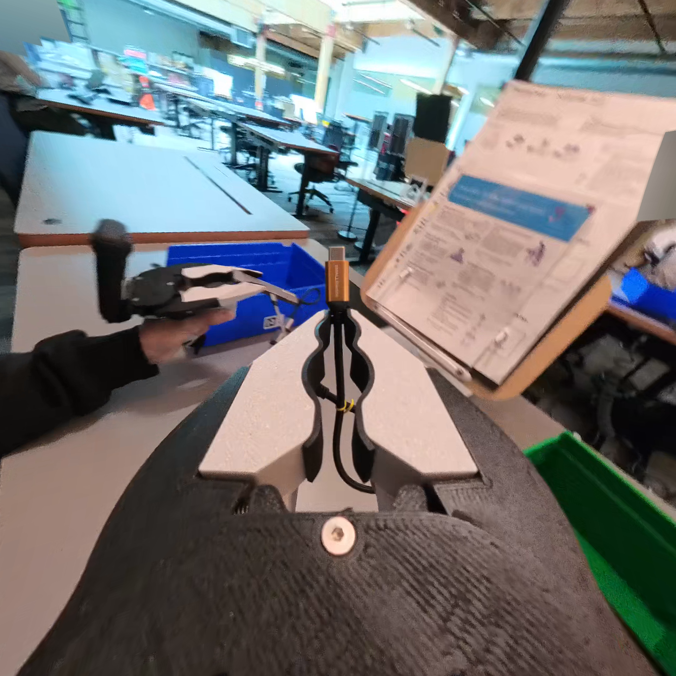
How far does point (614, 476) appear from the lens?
1.150 feet

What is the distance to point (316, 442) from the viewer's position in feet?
0.24

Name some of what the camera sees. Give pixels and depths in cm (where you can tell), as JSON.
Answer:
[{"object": "green bin", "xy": [603, 512], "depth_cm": 36.1}, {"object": "USB-C plug", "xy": [335, 280], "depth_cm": 14.9}, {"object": "desk", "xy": [91, 494], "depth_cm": 30.4}, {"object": "blue bin", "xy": [252, 263]}, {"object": "thin grey hub", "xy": [283, 294], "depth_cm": 41.6}, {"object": "document stand", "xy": [512, 263], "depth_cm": 43.2}]

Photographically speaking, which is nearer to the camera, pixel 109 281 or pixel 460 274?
pixel 109 281

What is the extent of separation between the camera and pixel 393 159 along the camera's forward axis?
4.20 meters

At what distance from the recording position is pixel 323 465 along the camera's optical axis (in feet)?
1.26

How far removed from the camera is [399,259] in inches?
21.33

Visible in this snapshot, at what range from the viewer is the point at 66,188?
86.7 centimetres

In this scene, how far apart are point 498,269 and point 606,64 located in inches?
287.97

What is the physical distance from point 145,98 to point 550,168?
5.70 m

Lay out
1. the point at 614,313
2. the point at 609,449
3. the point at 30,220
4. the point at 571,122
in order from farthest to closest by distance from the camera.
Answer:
the point at 609,449
the point at 614,313
the point at 30,220
the point at 571,122

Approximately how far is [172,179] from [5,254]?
5.148 feet

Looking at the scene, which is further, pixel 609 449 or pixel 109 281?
pixel 609 449

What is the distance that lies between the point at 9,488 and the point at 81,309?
0.33m

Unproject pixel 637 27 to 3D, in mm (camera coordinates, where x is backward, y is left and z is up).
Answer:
(-4407, -4658, 4817)

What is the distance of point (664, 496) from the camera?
1.35 m

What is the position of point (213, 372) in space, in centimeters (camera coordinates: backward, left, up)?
(-46.8, 20.5, -5.7)

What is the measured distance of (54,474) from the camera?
31.0cm
